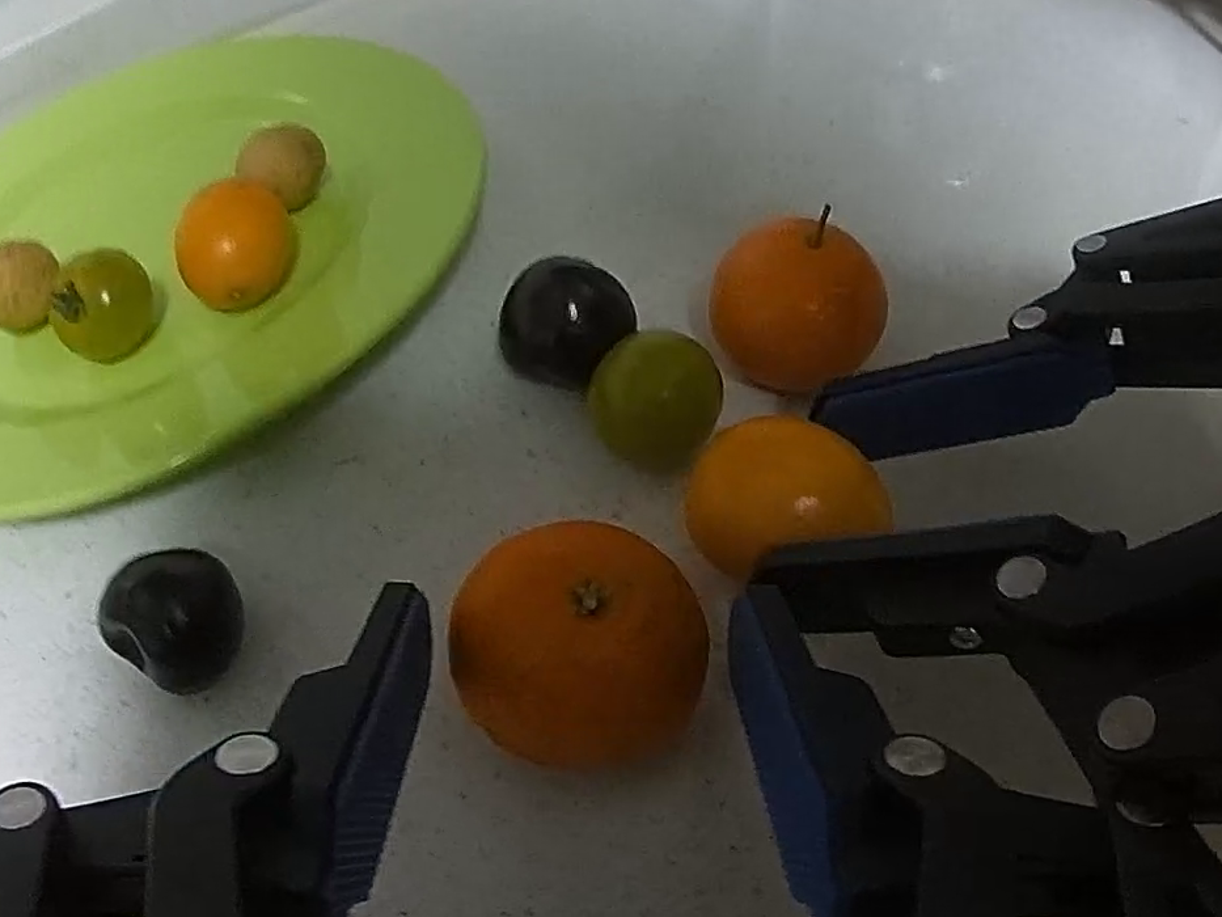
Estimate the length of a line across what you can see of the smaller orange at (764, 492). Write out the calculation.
True size ≈ 3.3 cm
Opposite edges: (683, 520), (866, 459)
Size in pixels = √((866 - 683)² + (520 - 459)²) = 193 px
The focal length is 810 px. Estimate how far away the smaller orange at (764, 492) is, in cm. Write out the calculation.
Depth = focal length × true size / size in pixels = 810 × 3.3 / 193 = 13.8 cm
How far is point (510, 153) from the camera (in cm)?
24.4
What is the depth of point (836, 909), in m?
0.062
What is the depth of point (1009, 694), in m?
0.128
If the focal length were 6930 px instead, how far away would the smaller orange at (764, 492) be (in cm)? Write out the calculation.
Depth = focal length × true size / size in pixels = 6930 × 3.3 / 193 = 118.5 cm
